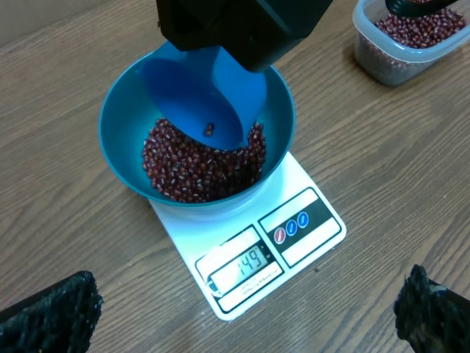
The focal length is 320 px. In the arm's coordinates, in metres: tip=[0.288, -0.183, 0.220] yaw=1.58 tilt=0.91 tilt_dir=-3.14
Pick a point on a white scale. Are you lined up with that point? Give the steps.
White scale: pixel (250, 239)
Going straight down, the gripper lands at: (250, 318)
Gap right in the picture ≈ -0.001 m
Gap up in the picture ≈ 0.071 m
Picture right, in the arm's axes = (cos(yaw), sin(yaw)) = (cos(1.58), sin(1.58)) = (-0.009, 1.000)
Picture up, in the arm's axes = (-sin(yaw), cos(yaw)) = (-1.000, -0.009)
Move = gap right × picture right + gap up × picture up = -0.001 × (-0.009, 1.000) + 0.071 × (-1.000, -0.009) = (-0.071, -0.002) m
Target = tip + move = (0.288, -0.183) + (-0.071, -0.002) = (0.217, -0.185) m
Length of the move = √((-0.071)² + (-0.002)²) = 0.071 m
Lined up (within 0.02 m)? 0.071 ≥ 0.02, so no
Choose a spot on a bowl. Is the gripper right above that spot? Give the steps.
Bowl: pixel (130, 113)
Going straight down, the gripper lands at: (250, 318)
Gap right in the picture ≈ -0.118 m
Gap up in the picture ≈ 0.177 m
Picture right, in the arm's axes = (cos(yaw), sin(yaw)) = (cos(1.58), sin(1.58)) = (-0.009, 1.000)
Picture up, in the arm's axes = (-sin(yaw), cos(yaw)) = (-1.000, -0.009)
Move = gap right × picture right + gap up × picture up = -0.118 × (-0.009, 1.000) + 0.177 × (-1.000, -0.009) = (-0.176, -0.120) m
Target = tip + move = (0.288, -0.183) + (-0.176, -0.120) = (0.112, -0.303) m
Length of the move = √((-0.176)² + (-0.120)²) = 0.213 m
Lined up (within 0.02 m)? 0.213 ≥ 0.02, so no
